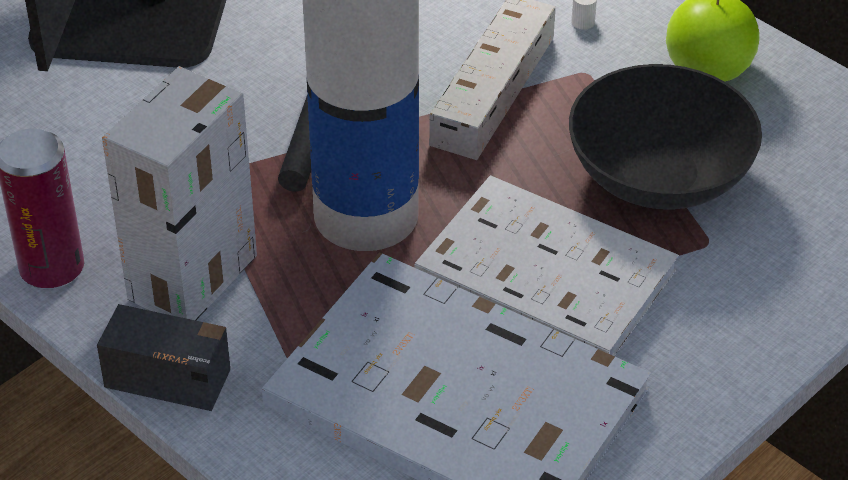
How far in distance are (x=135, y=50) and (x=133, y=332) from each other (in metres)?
0.384

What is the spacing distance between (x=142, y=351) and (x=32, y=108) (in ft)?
1.183

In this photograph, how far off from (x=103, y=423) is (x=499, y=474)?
1.027 meters

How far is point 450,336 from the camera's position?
147.5 centimetres

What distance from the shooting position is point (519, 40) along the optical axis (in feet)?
5.561

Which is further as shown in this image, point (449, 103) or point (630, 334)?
point (449, 103)

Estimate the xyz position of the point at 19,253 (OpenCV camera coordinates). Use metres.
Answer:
(-0.322, 0.011, 1.511)

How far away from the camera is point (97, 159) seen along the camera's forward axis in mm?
1642

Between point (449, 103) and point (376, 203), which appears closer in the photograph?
point (376, 203)

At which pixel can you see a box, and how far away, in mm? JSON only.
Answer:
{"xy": [164, 357], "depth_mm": 1417}

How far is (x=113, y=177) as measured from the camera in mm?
1424

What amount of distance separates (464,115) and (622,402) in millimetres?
322

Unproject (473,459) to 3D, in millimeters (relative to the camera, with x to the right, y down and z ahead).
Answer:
(36, 161, 1391)

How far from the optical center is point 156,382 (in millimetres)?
1439

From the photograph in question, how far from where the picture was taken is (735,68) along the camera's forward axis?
1.677m

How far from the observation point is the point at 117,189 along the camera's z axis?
1.431 meters

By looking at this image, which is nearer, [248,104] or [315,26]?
[315,26]

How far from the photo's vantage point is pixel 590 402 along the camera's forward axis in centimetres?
142.9
